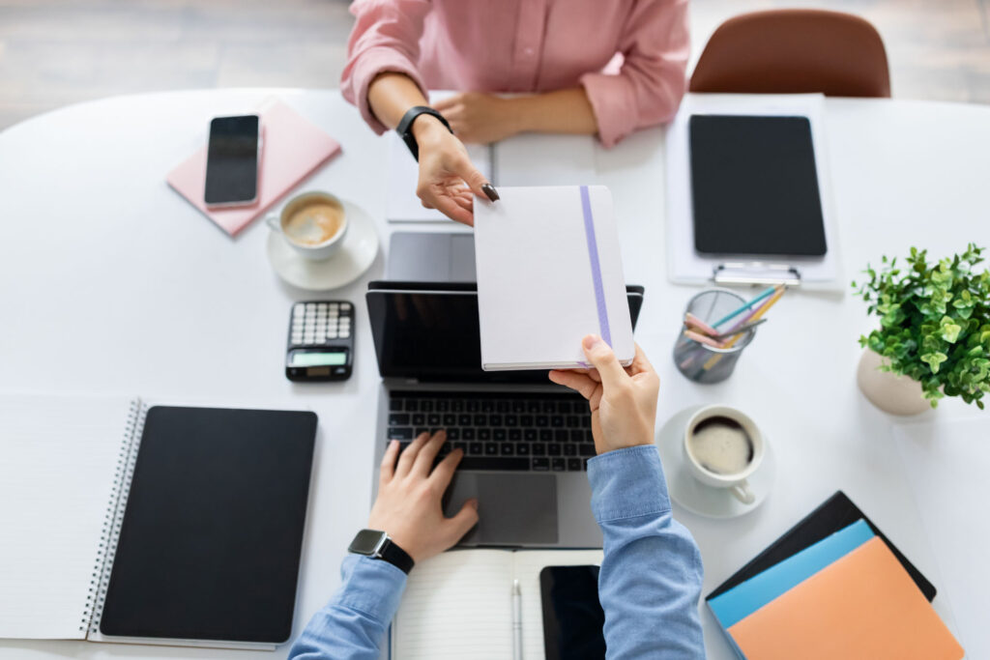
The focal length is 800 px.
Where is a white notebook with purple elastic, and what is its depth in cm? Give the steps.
Position in the image: (549, 277)
Edges: (545, 188), (551, 368)
Apparent size = √((551 - 545)² + (368 - 188)²) = 180 px
Physical size ≈ 17.7 cm
Distance = focal length · physical size / apparent size = 800 · 17.7 / 180 = 78.7 cm
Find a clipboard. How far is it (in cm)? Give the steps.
Position in the image: (749, 262)
Edges: (726, 94), (764, 284)
Apparent size = √((764 - 726)² + (284 - 94)²) = 194 px
Physical size ≈ 26.1 cm
Distance = focal length · physical size / apparent size = 800 · 26.1 / 194 = 107.6 cm
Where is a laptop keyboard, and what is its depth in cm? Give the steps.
Position in the image: (499, 427)
Edges: (388, 414), (592, 440)
Apparent size = √((592 - 388)² + (440 - 414)²) = 206 px
Physical size ≈ 25.3 cm
Distance = focal length · physical size / apparent size = 800 · 25.3 / 206 = 98.3 cm
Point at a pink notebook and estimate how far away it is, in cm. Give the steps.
Position in the image: (275, 172)
Edges: (193, 204), (324, 132)
Apparent size = √((324 - 193)² + (204 - 132)²) = 149 px
Physical size ≈ 20.8 cm
Distance = focal length · physical size / apparent size = 800 · 20.8 / 149 = 111.7 cm
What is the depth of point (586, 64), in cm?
116.2
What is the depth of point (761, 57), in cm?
116.7
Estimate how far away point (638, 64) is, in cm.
112.0
